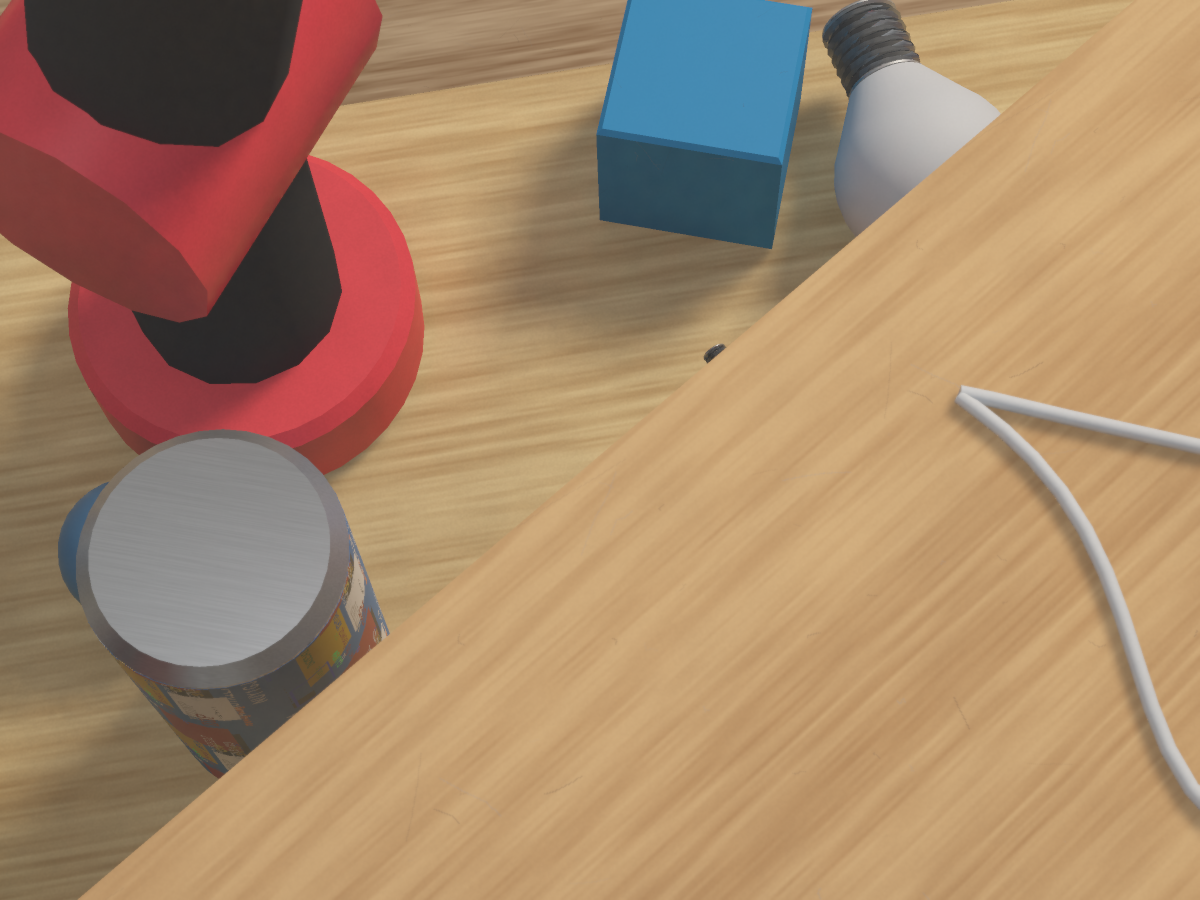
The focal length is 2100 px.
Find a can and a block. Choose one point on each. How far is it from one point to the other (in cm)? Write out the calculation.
Can: at (225, 587), depth ≈ 49.7 cm
Block: at (702, 117), depth ≈ 62.0 cm
Difference in the image plane ≈ 17.7 cm
Depth difference = 62.0 - 49.7 = 12.3 cm
Distance = √(difference in the image plane² + depth difference²) = √(17.7² + 12.3²) = 21.6 cm
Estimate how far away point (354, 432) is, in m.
0.623
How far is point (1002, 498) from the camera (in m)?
0.422
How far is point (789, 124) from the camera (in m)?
0.620
